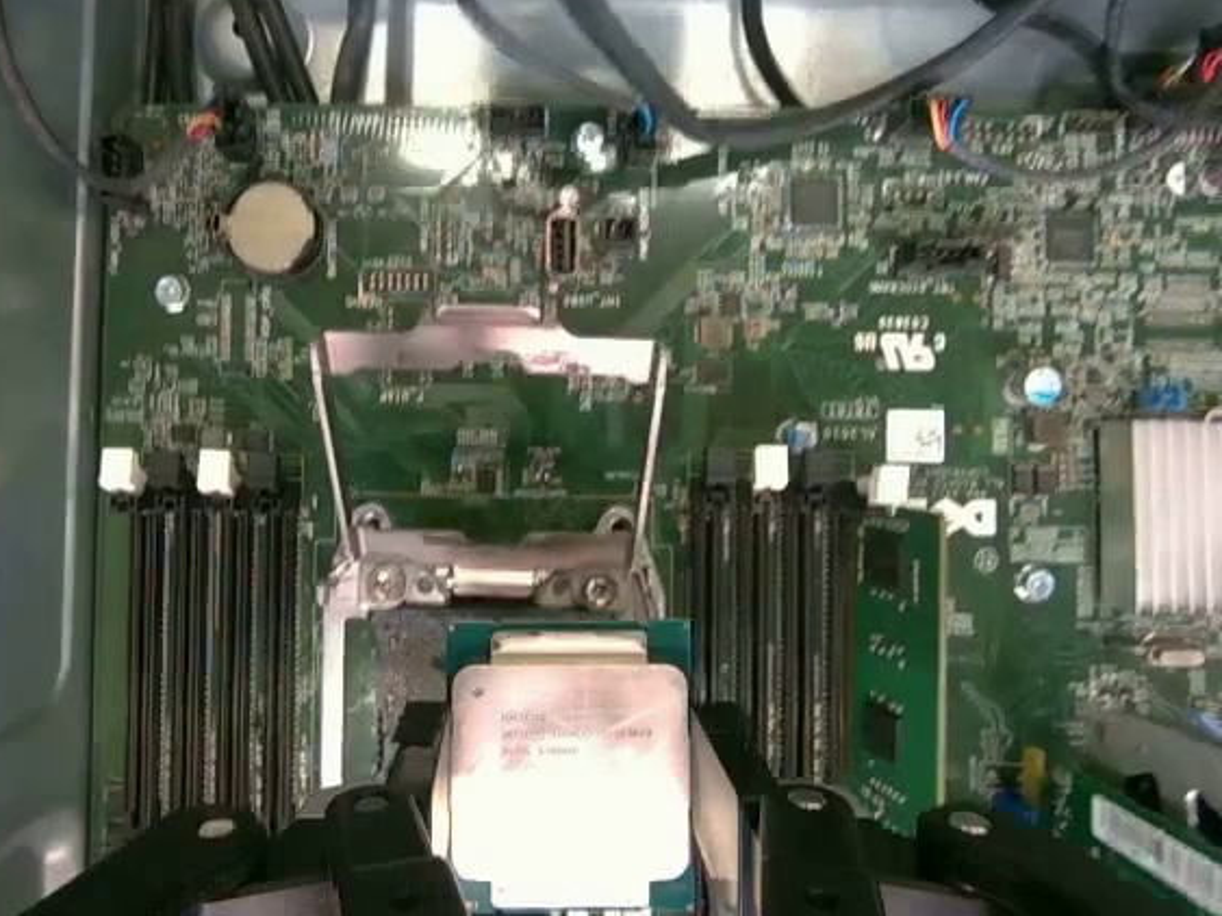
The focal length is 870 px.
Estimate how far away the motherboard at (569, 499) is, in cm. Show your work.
Real span ≈ 23.2 cm
Edge pixels: (103, 485), (1207, 519)
Span in pixels = √((1207 − 103)² + (519 − 485)²) = 1105 px
Distance = focal length × real span / span in pixels = 870 × 23.2 / 1105 = 18.3 cm
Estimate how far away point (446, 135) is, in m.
0.197
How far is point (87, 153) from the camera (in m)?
0.190
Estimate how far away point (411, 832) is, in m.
0.102
